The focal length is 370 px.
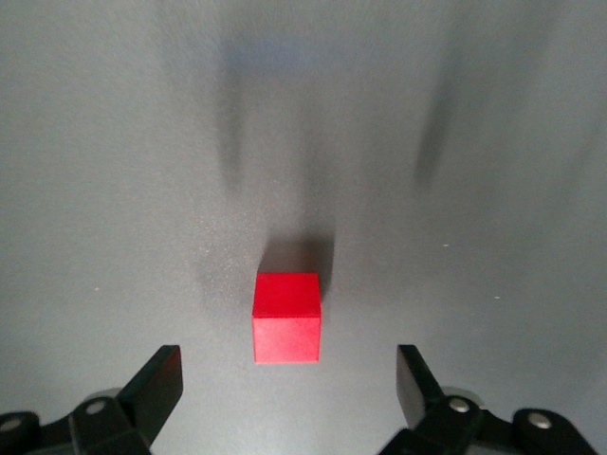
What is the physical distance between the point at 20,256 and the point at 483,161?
0.25 m

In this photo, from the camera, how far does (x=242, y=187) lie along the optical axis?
0.605 feet

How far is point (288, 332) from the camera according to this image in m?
0.18

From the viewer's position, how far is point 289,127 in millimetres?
170

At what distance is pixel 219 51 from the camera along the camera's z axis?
152 millimetres

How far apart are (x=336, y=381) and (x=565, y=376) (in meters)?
0.17

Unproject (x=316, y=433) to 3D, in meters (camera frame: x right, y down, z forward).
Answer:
(0.008, 0.167, 0.296)

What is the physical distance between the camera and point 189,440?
0.30 metres

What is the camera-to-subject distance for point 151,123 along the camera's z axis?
16.7 cm

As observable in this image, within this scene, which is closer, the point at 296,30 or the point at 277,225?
the point at 296,30

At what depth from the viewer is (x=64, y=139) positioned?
0.555 ft

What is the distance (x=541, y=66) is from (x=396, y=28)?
2.64 inches

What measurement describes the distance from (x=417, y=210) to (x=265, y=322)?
0.10 metres

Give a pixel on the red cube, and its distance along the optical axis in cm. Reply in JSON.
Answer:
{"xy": [287, 318], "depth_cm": 17.7}

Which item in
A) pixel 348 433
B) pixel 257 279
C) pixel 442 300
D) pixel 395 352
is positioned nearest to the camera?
pixel 257 279

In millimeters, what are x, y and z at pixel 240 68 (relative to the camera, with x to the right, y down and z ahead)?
(-28, -69, 156)

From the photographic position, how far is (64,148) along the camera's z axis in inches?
6.75

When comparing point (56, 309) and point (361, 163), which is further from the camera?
point (56, 309)
